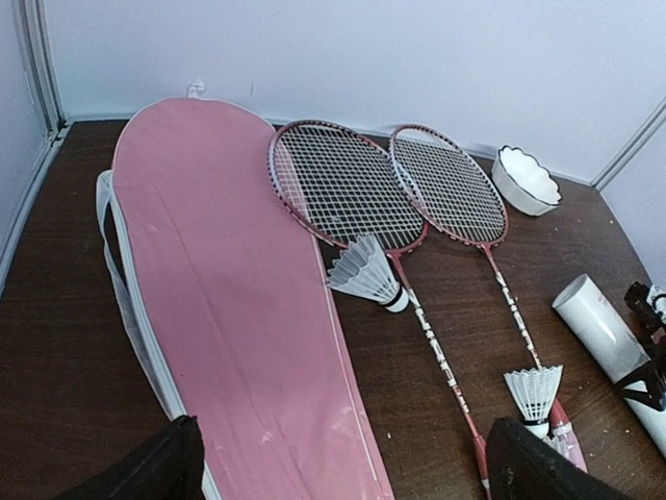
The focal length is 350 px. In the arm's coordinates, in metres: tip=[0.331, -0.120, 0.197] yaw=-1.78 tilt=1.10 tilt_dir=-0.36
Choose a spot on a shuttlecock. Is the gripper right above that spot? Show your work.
Shuttlecock: pixel (361, 273)
Spot straight below the gripper: (278, 469)
Error right in the image ≈ 0.051 m
Error up in the image ≈ 0.157 m
Image right, in the arm's axes = (cos(yaw), sin(yaw)) = (cos(-1.78), sin(-1.78)) = (-0.208, -0.978)
Image up, in the arm's axes = (-sin(yaw), cos(yaw)) = (0.978, -0.208)
Move = error right · image right + error up · image up = 0.051 · (-0.208, -0.978) + 0.157 · (0.978, -0.208) = (0.143, -0.083) m
Goal = tip + move = (0.331, -0.120) + (0.143, -0.083) = (0.474, -0.203) m
Distance to move = √(0.143² + (-0.083)²) = 0.165 m
Lined up (within 0.02 m)? 0.165 ≥ 0.02, so no
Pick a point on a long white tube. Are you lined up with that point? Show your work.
Long white tube: pixel (581, 304)
Spot straight below the gripper: (278, 469)
Error right in the image ≈ 0.361 m
Error up in the image ≈ 0.173 m
Image right, in the arm's axes = (cos(yaw), sin(yaw)) = (cos(-1.78), sin(-1.78)) = (-0.208, -0.978)
Image up, in the arm's axes = (-sin(yaw), cos(yaw)) = (0.978, -0.208)
Move = error right · image right + error up · image up = 0.361 · (-0.208, -0.978) + 0.173 · (0.978, -0.208) = (0.094, -0.389) m
Goal = tip + move = (0.331, -0.120) + (0.094, -0.389) = (0.425, -0.509) m
Distance to move = √(0.094² + (-0.389)²) = 0.400 m
Lined up (within 0.02 m)? 0.400 ≥ 0.02, so no
